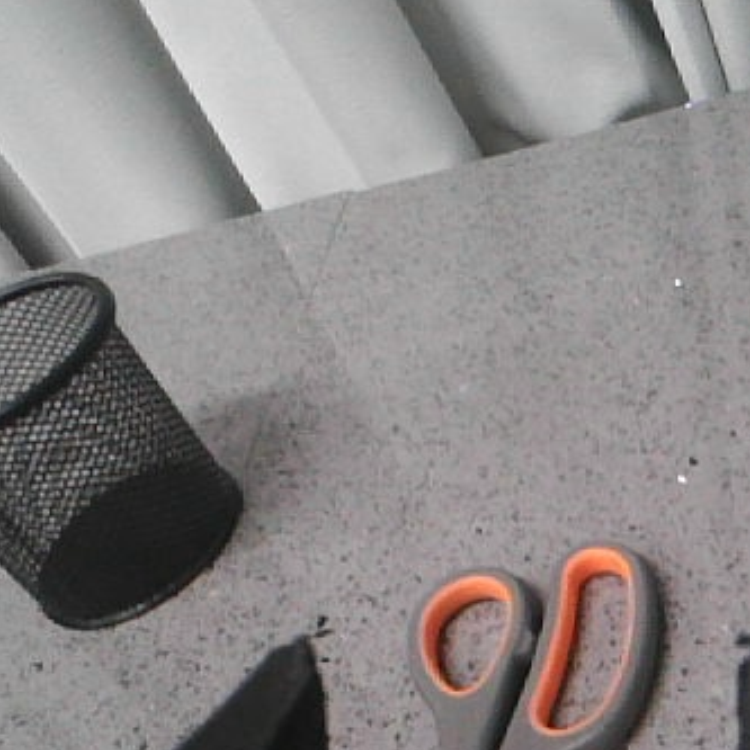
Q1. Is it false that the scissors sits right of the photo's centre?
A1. no

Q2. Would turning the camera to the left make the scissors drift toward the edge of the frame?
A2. yes

